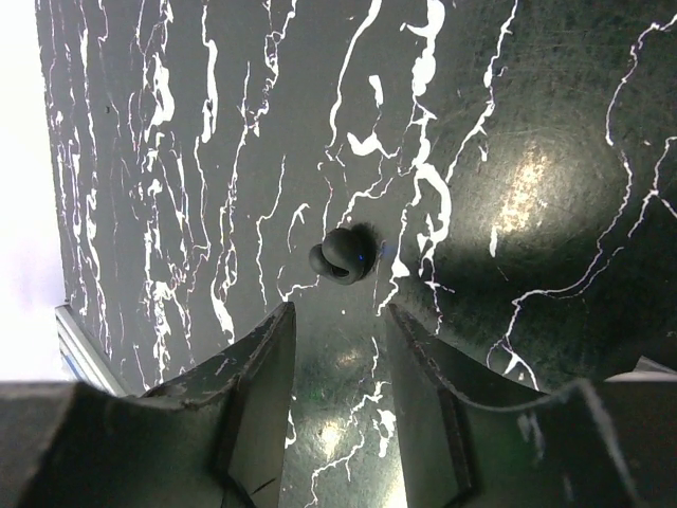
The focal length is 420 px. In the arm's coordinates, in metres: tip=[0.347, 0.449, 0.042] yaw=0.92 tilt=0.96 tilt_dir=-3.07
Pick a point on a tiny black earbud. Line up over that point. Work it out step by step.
Tiny black earbud: pixel (336, 258)
Where the gripper would land: (384, 295)
Offset right in the picture ≈ -0.014 m
Offset up in the picture ≈ 0.016 m
Picture right, in the arm's axes = (cos(yaw), sin(yaw)) = (cos(0.92), sin(0.92)) = (0.606, 0.796)
Picture up, in the arm's axes = (-sin(yaw), cos(yaw)) = (-0.796, 0.606)
Move = offset right × picture right + offset up × picture up = -0.014 × (0.606, 0.796) + 0.016 × (-0.796, 0.606) = (-0.021, -0.001) m
Goal = tip + move = (0.347, 0.449) + (-0.021, -0.001) = (0.326, 0.448) m
Distance to move = √((-0.021)² + (-0.001)²) = 0.021 m
Lined up before moving (within 0.02 m)? 0.021 ≥ 0.02, so no
